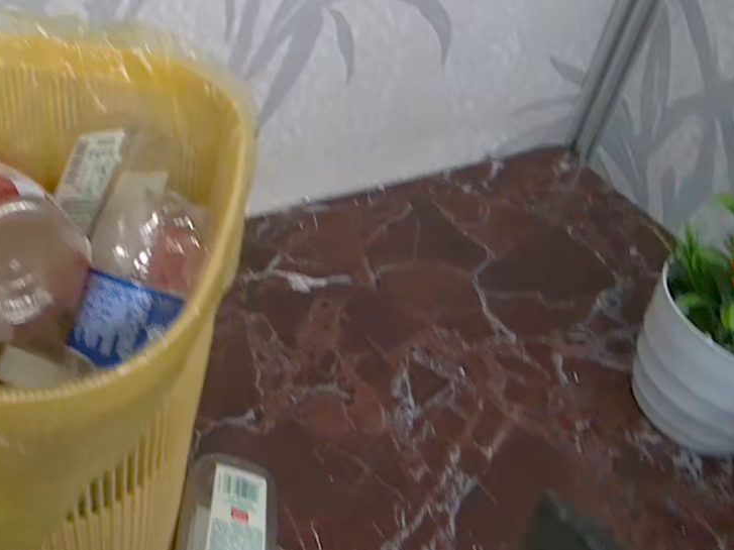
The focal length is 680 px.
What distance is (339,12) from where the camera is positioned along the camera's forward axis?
68.4 centimetres

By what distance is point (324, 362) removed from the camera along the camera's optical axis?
2.136ft

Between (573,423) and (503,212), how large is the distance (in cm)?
25.9

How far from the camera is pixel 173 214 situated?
1.085 feet

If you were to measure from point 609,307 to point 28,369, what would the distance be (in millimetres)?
607

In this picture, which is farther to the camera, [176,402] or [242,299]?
[242,299]

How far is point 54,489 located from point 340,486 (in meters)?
0.349

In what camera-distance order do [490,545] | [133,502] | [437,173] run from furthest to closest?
[437,173] → [490,545] → [133,502]

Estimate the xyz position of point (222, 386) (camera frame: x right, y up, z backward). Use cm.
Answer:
(-13.0, -9.0, -60.6)

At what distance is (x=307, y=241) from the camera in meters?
0.751

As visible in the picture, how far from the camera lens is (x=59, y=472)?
243 mm

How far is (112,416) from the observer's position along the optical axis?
24.3 centimetres

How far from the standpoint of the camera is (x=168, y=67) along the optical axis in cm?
36.8

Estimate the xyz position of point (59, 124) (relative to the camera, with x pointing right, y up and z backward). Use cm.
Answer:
(-19.3, 8.6, -39.1)

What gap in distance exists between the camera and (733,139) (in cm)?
86.6

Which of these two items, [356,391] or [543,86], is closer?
[356,391]

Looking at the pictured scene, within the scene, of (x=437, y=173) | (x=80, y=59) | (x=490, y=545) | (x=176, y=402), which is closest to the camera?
(x=176, y=402)

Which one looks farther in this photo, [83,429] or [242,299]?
[242,299]

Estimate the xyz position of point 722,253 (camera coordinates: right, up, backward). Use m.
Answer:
(0.256, 0.023, -0.612)

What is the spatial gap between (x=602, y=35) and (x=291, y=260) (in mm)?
489

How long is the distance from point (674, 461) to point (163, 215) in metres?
0.505

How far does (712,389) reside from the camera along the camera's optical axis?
0.619 meters

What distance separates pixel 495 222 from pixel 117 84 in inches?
21.35
